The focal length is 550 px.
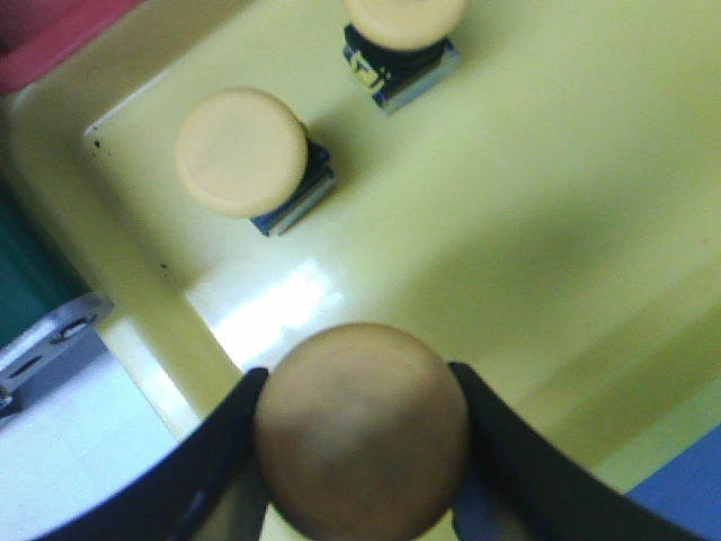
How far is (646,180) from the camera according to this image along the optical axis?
0.227 meters

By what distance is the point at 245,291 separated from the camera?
23.5 centimetres

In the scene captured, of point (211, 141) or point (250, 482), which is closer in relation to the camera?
point (250, 482)

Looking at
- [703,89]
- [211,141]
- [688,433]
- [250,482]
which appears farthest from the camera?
[703,89]

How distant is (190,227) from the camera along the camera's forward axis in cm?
23.7

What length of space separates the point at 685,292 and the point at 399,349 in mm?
179

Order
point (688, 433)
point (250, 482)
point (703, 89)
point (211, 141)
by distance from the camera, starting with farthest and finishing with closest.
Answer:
point (703, 89), point (688, 433), point (211, 141), point (250, 482)

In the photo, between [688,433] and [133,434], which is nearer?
[688,433]

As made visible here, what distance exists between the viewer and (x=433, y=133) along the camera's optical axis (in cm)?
23.3

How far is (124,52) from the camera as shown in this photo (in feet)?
0.730

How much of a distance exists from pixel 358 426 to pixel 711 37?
231 mm

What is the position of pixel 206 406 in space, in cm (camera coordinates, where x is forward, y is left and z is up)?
(20.9, 5.6, -5.6)

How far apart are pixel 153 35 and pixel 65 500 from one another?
0.197m

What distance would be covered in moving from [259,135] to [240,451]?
0.099 m

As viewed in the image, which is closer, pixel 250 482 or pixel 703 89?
pixel 250 482

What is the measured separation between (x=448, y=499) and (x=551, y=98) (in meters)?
0.188

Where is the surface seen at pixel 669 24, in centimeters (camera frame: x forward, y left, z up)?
(22.9, -12.8, 9.5)

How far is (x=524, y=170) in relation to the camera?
0.756ft

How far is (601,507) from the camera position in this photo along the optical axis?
0.067 meters

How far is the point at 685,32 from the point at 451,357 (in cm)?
16.4

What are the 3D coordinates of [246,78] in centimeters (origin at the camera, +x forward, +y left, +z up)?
(23.7, 4.7, 7.6)

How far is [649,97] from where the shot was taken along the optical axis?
8.98 inches

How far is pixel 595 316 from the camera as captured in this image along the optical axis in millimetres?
227
